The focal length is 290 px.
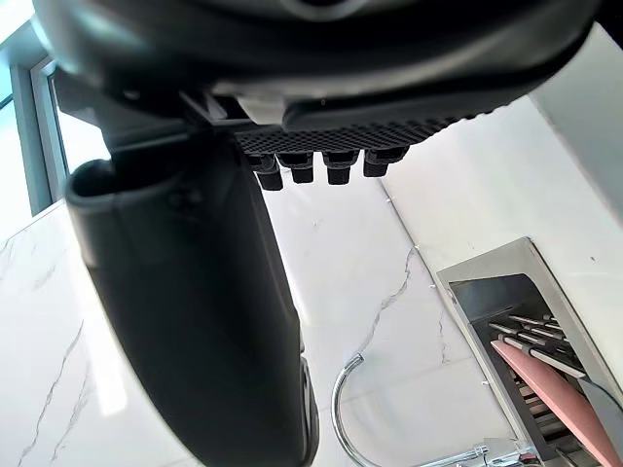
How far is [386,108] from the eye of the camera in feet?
0.18

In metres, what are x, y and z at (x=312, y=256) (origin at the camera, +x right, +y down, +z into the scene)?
(-0.011, 0.049, 0.721)

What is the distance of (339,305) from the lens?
683mm

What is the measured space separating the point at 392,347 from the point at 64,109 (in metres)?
0.68

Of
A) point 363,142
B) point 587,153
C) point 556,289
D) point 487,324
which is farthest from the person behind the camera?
point 487,324

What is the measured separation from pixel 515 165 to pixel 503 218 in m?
0.06

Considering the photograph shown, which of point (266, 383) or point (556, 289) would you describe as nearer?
point (266, 383)

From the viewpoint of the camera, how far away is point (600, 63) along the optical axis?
113 millimetres

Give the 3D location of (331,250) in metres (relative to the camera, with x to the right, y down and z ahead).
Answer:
(0.034, 0.034, 0.711)

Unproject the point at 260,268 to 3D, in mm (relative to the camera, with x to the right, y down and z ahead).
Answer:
(-12, 7, 61)

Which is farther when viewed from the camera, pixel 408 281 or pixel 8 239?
pixel 8 239

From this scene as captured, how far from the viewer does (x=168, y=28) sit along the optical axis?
4.1cm

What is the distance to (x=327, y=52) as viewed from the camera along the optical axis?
0.04 meters

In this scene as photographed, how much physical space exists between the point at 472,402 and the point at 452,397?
0.04 meters

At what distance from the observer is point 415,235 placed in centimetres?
65.5

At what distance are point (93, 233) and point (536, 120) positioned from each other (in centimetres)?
17.5

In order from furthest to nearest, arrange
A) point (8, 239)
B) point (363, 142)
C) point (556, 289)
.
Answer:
point (8, 239) → point (556, 289) → point (363, 142)

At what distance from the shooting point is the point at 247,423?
0.06m

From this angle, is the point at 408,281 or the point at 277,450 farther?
the point at 408,281

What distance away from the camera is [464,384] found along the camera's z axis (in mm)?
592

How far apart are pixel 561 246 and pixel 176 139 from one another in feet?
0.65

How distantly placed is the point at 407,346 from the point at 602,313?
520 mm

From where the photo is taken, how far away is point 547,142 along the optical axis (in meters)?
0.14
